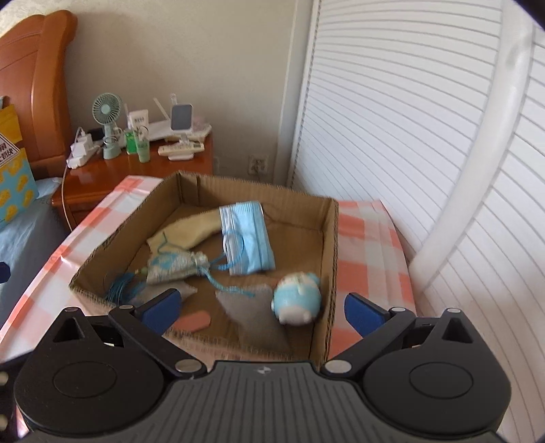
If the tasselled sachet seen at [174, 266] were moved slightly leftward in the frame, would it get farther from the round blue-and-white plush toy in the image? Yes.
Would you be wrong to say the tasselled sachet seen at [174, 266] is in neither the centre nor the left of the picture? Yes.
